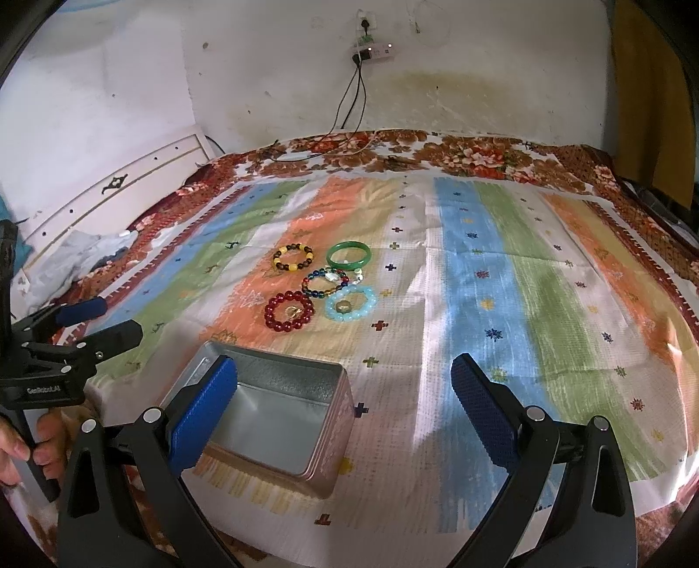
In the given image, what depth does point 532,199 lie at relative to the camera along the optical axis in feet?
1.907

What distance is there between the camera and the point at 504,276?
1.176 feet

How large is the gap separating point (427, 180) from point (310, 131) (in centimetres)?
68.1

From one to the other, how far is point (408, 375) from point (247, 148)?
1.367 m

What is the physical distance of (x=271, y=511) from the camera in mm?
150

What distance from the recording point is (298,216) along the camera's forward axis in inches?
23.51

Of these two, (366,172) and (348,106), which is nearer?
(366,172)

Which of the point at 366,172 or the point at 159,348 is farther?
the point at 366,172

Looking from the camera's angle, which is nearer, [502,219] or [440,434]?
[440,434]

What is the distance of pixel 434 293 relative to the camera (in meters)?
0.351

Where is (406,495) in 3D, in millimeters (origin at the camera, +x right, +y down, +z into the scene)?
(45, 160, 157)

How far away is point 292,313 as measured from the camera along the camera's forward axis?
1.150 feet

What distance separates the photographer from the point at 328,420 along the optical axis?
160 millimetres

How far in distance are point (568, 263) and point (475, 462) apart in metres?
0.396

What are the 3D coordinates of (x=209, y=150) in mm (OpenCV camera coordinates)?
(-759, -738, 1183)

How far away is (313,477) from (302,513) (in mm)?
67

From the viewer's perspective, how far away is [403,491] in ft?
0.525

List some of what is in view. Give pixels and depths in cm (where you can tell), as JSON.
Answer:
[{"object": "open empty metal tin", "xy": [271, 404], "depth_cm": 24.2}, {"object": "white headboard", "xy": [114, 192]}]
